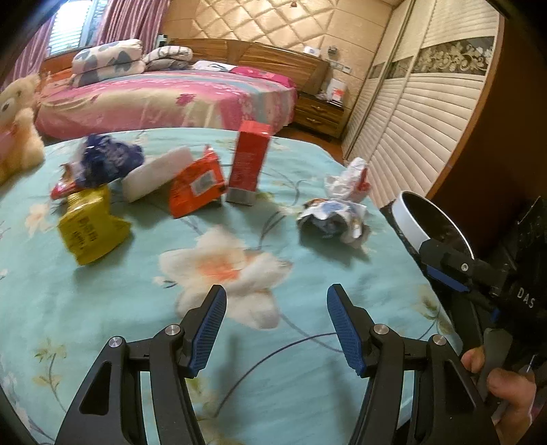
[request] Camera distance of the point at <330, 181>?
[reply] around 12 inches
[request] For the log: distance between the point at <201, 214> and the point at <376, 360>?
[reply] around 8 inches
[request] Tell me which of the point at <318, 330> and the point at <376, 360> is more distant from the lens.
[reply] the point at <318, 330>
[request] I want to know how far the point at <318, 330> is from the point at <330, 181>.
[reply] around 8 inches
